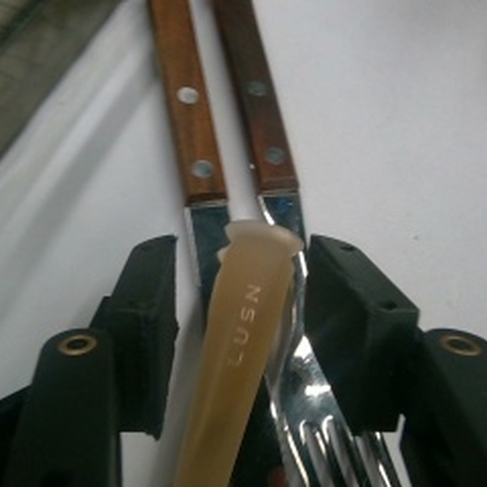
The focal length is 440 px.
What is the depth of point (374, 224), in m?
0.138
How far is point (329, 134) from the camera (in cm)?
15.1
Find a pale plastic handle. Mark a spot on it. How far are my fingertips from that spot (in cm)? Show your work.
Where the fingertips would meet: at (240, 272), depth ≈ 11.4 cm
Pale plastic handle: at (252, 293), depth ≈ 8.9 cm
Ahead = object depth − fingertip depth = 8.9 − 11.4 = -2.5 cm
Right of the fingertips ≈ 0.0 cm
Down from the fingertips ≈ 0.3 cm
Total distance = √(ahead² + right² + down²) = √((-2.5)² + 0.0² + 0.3²) = 2.5 cm
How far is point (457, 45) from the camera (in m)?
0.172
